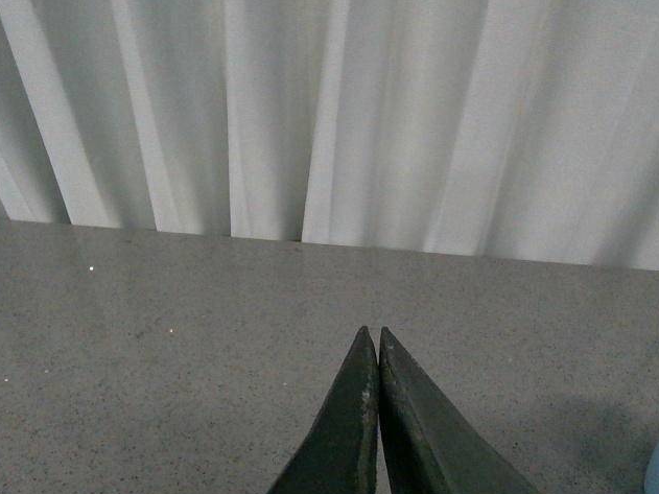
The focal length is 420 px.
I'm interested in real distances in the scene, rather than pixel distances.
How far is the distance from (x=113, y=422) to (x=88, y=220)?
461 mm

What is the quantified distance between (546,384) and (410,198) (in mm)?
327

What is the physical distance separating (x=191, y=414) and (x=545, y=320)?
0.45m

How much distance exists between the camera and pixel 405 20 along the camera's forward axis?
52.6cm

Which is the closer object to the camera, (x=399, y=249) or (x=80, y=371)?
(x=80, y=371)

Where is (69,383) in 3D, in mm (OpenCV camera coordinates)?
(-273, 144, 430)

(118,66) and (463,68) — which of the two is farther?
(118,66)

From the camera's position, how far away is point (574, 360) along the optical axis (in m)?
0.48

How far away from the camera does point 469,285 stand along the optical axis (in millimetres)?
608

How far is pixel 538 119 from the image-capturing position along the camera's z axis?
1.841 ft

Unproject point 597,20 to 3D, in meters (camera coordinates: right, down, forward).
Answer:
(0.307, -0.259, 0.479)

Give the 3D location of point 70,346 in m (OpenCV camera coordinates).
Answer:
(-0.302, 0.116, 0.479)

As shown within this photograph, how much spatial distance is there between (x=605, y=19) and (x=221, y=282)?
0.57m

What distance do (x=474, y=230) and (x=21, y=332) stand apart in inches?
25.08

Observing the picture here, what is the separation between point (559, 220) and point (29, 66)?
0.80 meters

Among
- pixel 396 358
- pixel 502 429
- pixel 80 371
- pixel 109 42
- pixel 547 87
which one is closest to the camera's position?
pixel 396 358

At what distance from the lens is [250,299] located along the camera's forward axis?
567mm

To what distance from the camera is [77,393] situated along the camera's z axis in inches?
16.51

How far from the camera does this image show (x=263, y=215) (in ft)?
2.25

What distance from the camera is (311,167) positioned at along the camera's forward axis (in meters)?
0.62

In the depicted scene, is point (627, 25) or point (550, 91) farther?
point (550, 91)

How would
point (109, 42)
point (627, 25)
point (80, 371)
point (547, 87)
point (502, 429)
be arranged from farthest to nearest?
point (109, 42) → point (547, 87) → point (627, 25) → point (80, 371) → point (502, 429)

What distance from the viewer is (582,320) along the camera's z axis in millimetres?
545
